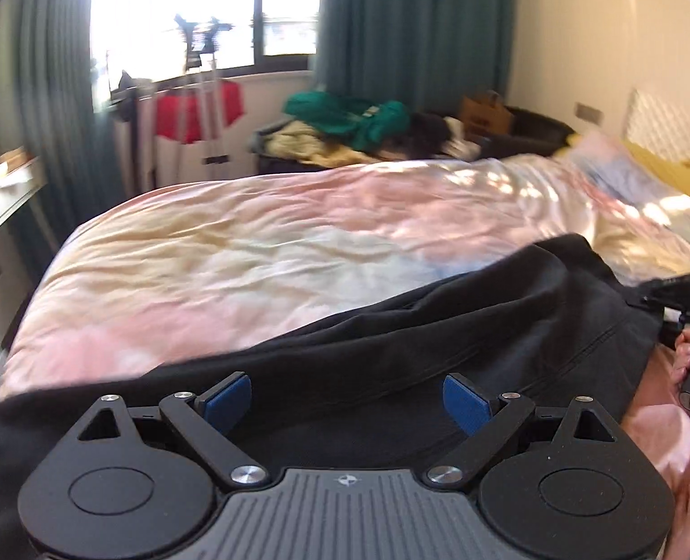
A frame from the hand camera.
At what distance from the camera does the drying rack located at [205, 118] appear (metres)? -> about 1.061 metres
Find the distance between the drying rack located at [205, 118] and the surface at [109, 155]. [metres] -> about 0.696 metres
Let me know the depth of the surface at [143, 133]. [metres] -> about 0.861 metres
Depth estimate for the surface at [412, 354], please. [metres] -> about 0.255 metres
